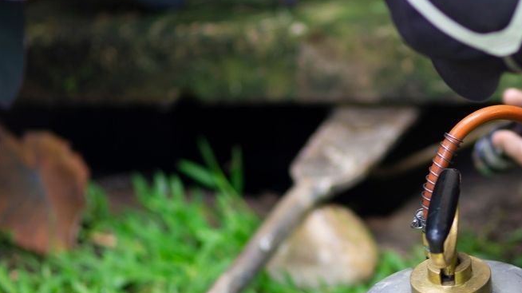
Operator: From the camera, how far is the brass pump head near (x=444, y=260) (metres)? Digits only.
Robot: 1.348
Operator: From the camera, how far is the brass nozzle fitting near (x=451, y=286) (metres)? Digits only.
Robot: 1.361
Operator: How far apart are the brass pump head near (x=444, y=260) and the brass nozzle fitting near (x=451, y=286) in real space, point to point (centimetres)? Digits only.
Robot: 2.7
